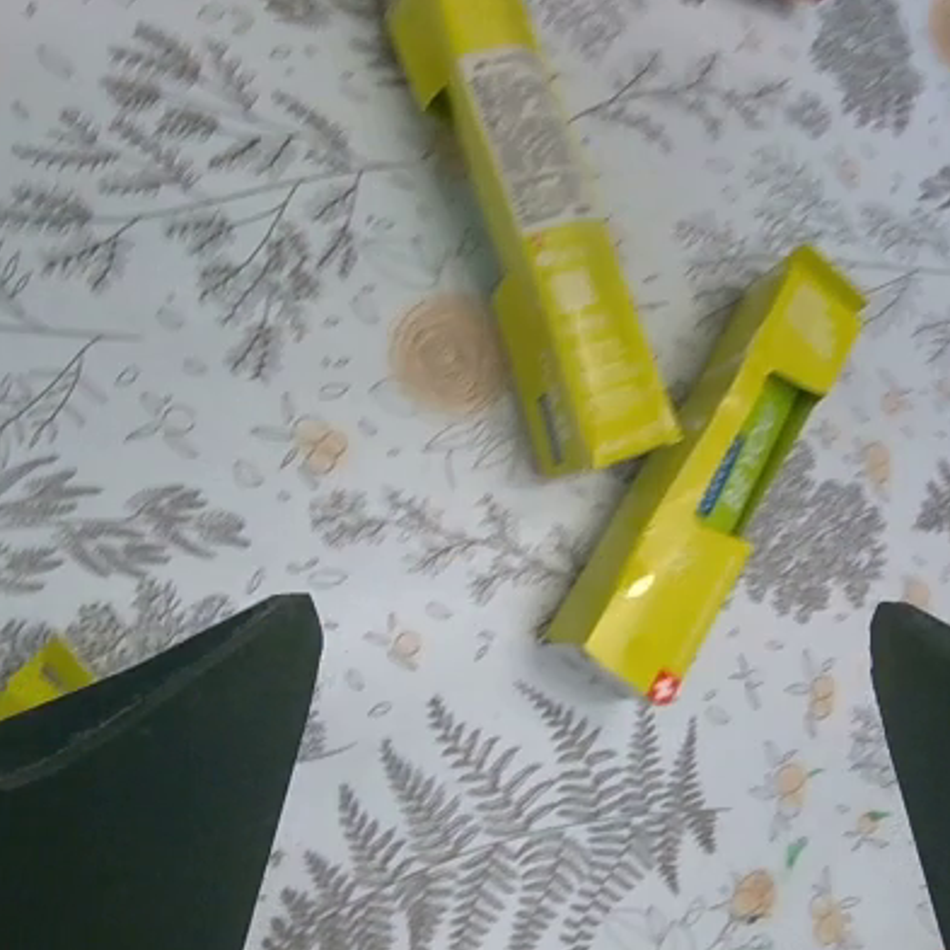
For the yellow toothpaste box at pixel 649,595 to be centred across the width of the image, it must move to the left.
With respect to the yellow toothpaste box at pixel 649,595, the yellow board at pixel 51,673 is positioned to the left in the frame.
